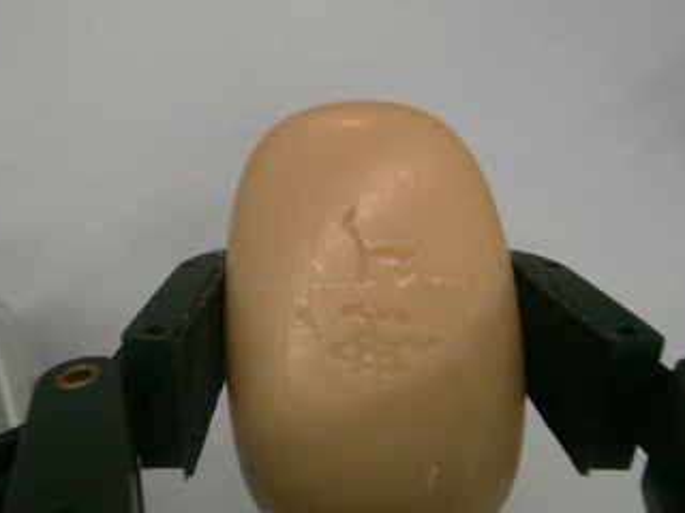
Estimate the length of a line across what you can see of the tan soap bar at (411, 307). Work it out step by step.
Actual span ≈ 5.1 cm
Endpoints: (227, 307), (516, 307)
Span in the image = 516 - 227 = 289 px
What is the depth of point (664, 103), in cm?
26.7
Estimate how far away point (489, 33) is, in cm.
28.7
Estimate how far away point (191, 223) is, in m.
0.219
